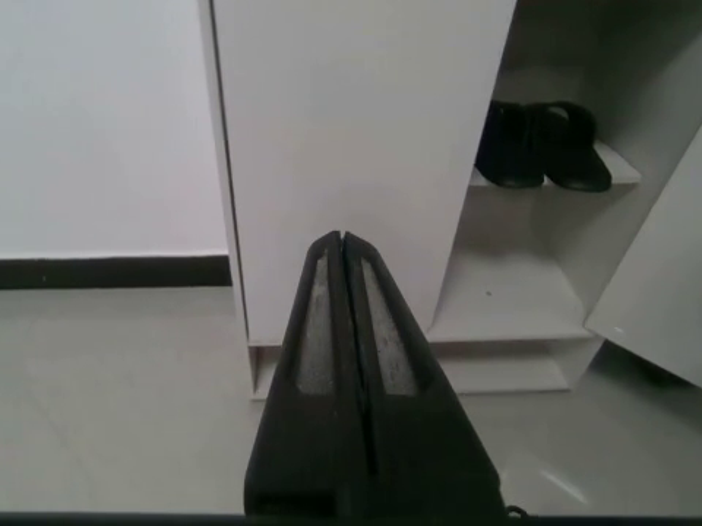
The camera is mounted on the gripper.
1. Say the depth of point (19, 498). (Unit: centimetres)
The depth is 51.6 centimetres.
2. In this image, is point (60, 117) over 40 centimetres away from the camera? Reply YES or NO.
YES
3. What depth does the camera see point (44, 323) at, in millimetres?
Roughly 694 millimetres from the viewpoint.
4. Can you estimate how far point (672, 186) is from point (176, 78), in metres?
It's about 0.547 metres.
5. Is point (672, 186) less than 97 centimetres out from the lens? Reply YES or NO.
YES
